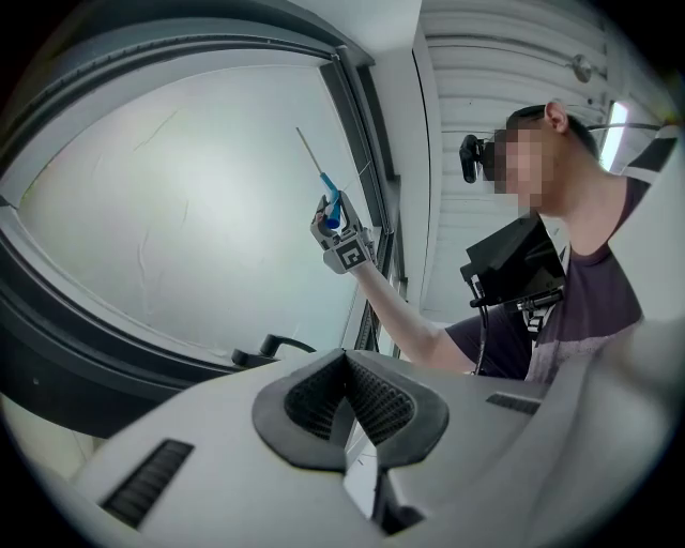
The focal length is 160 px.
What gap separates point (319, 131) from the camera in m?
0.386

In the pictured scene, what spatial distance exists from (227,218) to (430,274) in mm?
2651

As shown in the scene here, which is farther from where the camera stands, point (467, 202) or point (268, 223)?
point (467, 202)

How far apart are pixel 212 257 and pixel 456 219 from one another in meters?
2.212

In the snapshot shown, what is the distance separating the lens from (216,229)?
19.3 centimetres

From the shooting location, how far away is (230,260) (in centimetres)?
21.6

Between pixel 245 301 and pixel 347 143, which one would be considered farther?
pixel 347 143

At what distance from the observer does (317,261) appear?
1.416ft

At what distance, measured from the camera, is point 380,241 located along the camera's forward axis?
81.7 centimetres

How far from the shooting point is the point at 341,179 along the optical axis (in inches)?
21.04

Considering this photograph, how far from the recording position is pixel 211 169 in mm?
170

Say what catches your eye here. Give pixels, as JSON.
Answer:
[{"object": "window glass", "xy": [183, 214]}, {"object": "dark window handle", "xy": [268, 349]}]

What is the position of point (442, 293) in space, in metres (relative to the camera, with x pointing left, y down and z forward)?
(-2.010, 0.432, 2.949)

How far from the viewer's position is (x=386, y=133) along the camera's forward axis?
0.963 meters

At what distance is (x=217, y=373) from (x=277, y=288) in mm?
188

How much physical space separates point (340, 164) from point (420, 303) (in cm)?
332.8

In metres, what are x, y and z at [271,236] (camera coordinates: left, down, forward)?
(0.135, -0.069, 0.287)

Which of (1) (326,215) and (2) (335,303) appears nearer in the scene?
(1) (326,215)
